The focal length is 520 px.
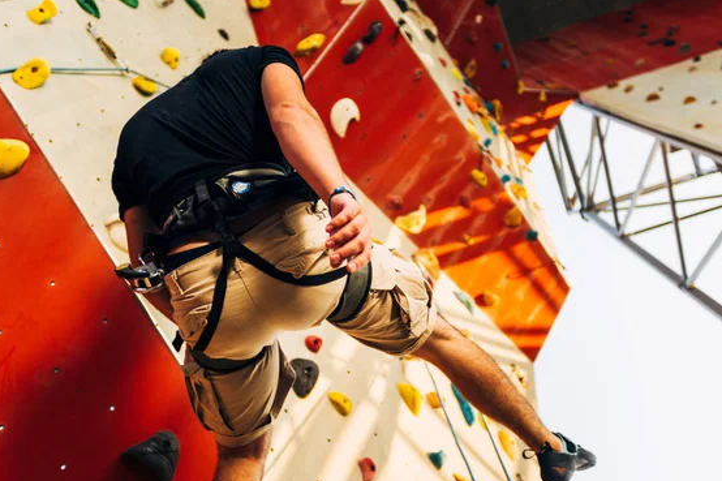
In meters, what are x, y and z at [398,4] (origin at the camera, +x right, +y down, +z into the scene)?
(0.24, -1.52, 3.34)

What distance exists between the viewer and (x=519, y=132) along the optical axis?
173 inches

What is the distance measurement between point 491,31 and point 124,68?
3.07 meters

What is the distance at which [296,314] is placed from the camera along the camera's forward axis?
112cm

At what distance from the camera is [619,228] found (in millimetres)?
4866

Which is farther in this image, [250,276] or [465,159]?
[465,159]

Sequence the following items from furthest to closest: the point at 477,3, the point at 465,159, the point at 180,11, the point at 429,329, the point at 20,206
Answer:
the point at 477,3 → the point at 465,159 → the point at 180,11 → the point at 20,206 → the point at 429,329

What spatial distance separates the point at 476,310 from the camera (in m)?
2.92

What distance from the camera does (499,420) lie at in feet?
4.99

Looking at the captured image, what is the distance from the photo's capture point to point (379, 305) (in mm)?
1268

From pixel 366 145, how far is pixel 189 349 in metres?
1.84

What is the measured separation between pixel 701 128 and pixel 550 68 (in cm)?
207

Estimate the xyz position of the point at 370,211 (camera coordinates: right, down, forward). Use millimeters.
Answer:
(54, -158, 2846)

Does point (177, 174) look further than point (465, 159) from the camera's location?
No

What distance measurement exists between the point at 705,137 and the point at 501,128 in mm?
1409

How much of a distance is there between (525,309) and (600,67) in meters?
2.80

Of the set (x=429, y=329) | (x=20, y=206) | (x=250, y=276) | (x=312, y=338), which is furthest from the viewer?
(x=312, y=338)

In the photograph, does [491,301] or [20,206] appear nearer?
[20,206]

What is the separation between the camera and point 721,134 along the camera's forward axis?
2.99 metres

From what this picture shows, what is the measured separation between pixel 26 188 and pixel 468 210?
87.2 inches

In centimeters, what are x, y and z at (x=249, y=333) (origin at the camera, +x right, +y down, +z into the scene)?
(-24, 20, 111)

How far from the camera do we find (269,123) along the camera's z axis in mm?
1134

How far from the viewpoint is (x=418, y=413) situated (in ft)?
7.36
